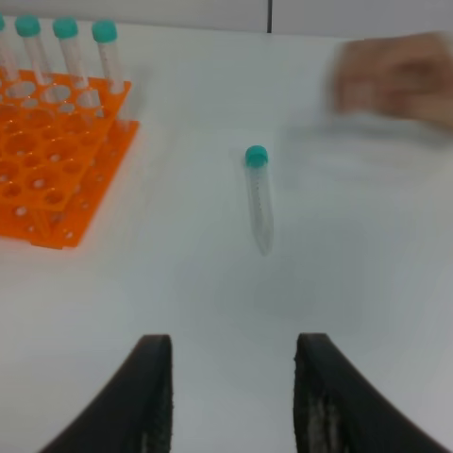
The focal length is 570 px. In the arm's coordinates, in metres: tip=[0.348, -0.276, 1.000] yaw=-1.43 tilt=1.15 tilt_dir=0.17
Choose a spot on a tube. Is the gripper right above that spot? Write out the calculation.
Tube: at (260, 198)
Where the gripper would land: below the image
Offset right in the image: about 0.034 m
Offset up in the image: about 0.301 m
Image right, in the arm's axes = (cos(yaw), sin(yaw)) = (cos(-1.43), sin(-1.43)) = (0.140, -0.990)
Image up, in the arm's axes = (-sin(yaw), cos(yaw)) = (0.990, 0.140)
Move = offset right * image right + offset up * image up = 0.034 * (0.140, -0.990) + 0.301 * (0.990, 0.140) = (0.303, 0.008) m
Goal = tip + move = (0.348, -0.276) + (0.303, 0.008) = (0.651, -0.268) m
Length of the move = sqrt(0.303^2 + 0.008^2) = 0.303 m
Lined up (within 0.02 m)? 0.303 >= 0.02, so no
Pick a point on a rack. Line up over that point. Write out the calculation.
Rack: at (7, 160)
Where the gripper would land: below the image
Offset right in the image: about -0.175 m
Offset up in the image: about 0.309 m
Image right, in the arm's axes = (cos(yaw), sin(yaw)) = (cos(-1.43), sin(-1.43)) = (0.140, -0.990)
Image up, in the arm's axes = (-sin(yaw), cos(yaw)) = (0.990, 0.140)
Move = offset right * image right + offset up * image up = -0.175 * (0.140, -0.990) + 0.309 * (0.990, 0.140) = (0.281, 0.217) m
Goal = tip + move = (0.348, -0.276) + (0.281, 0.217) = (0.629, -0.059) m
Length of the move = sqrt(0.281^2 + 0.217^2) = 0.355 m
Already lined up (within 0.02 m)? 0.355 >= 0.02, so no
